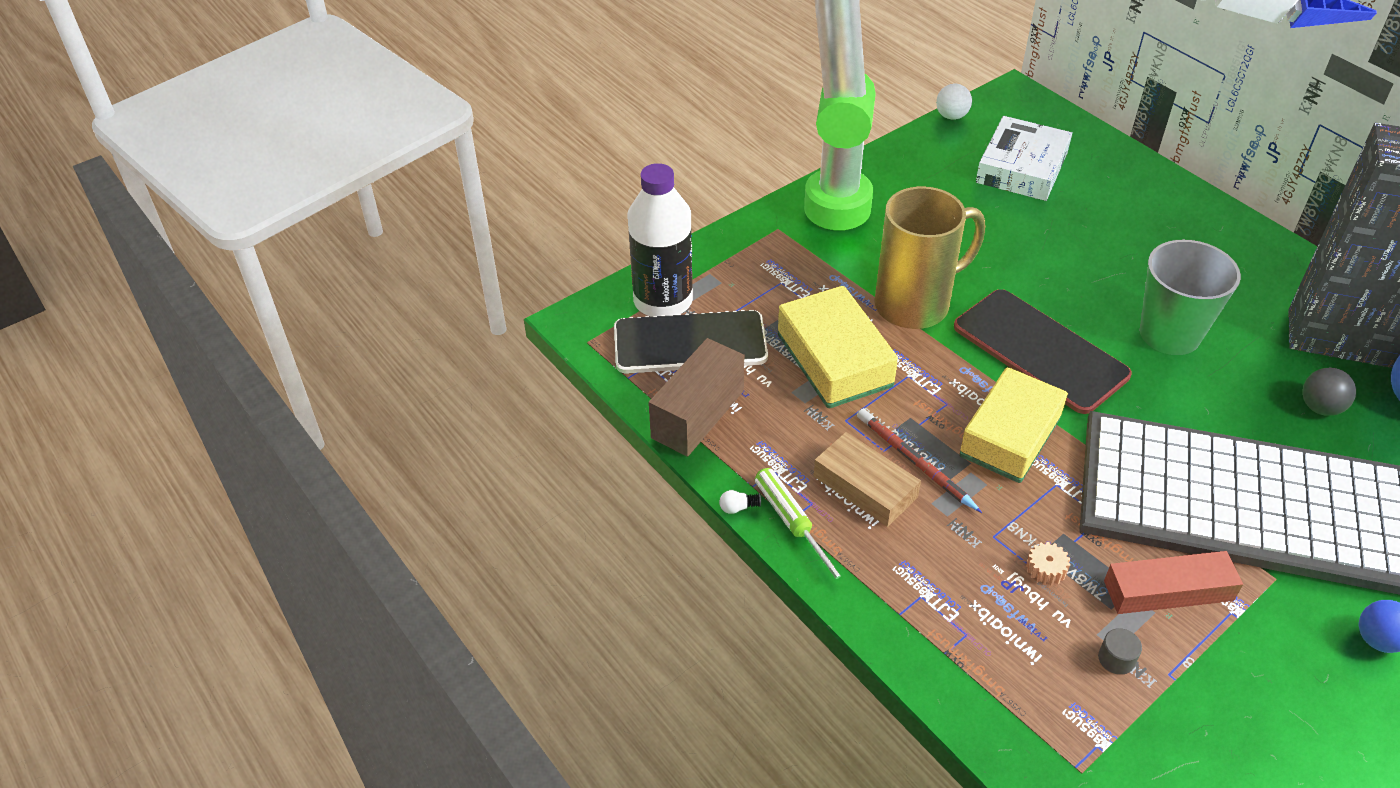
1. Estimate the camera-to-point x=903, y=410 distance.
113.7 centimeters
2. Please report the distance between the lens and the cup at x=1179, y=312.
113.4 centimeters
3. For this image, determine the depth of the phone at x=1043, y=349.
117.8 centimeters
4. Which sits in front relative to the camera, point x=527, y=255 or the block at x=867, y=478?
the block at x=867, y=478
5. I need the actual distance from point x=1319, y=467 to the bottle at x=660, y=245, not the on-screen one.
60.3 centimeters
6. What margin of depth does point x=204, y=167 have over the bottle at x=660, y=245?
65.4 centimeters
